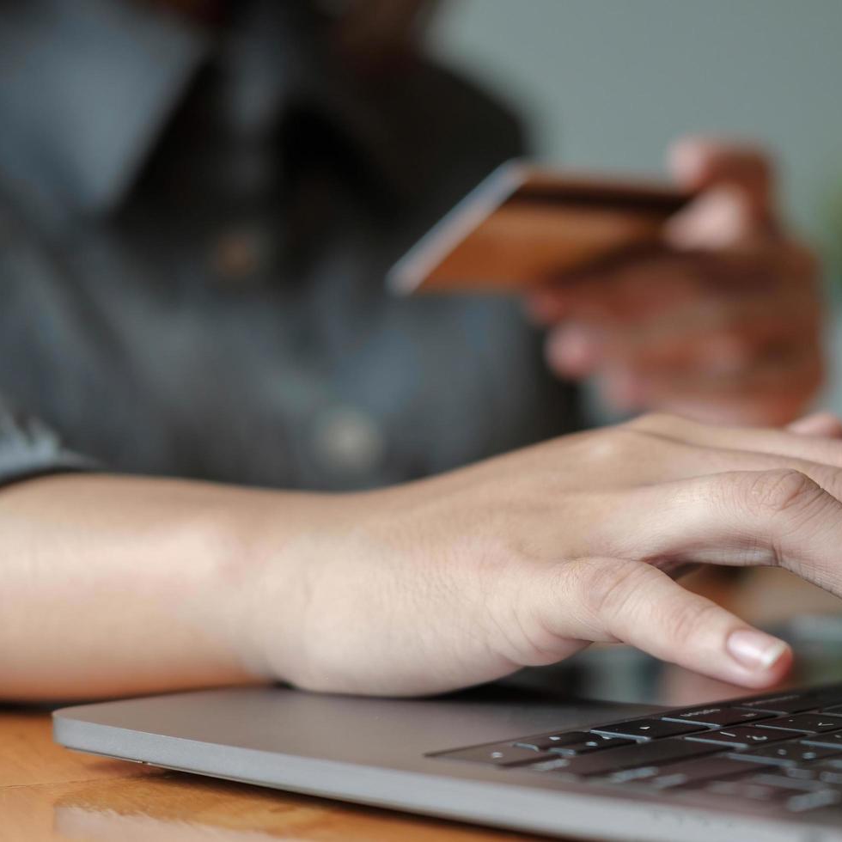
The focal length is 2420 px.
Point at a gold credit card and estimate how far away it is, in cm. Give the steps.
Location: (534, 230)
Opposite edges: (393, 268), (685, 192)
Span in pixels = sqrt((685 - 393)**2 + (268 - 192)**2) = 302 px
Physical span ~ 7.9 cm
Depth = focal length * physical span / span in pixels = 2420 * 7.9 / 302 = 63.3 cm
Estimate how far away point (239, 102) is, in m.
0.738
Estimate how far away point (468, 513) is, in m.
0.456
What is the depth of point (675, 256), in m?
0.715
